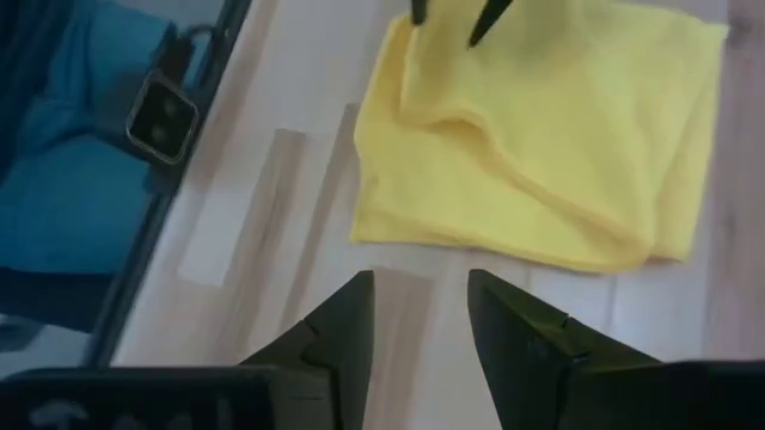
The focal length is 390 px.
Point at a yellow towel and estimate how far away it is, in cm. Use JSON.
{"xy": [534, 135], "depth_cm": 23.8}
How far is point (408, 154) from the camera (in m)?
0.237
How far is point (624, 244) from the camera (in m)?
0.213
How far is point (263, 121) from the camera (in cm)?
26.9
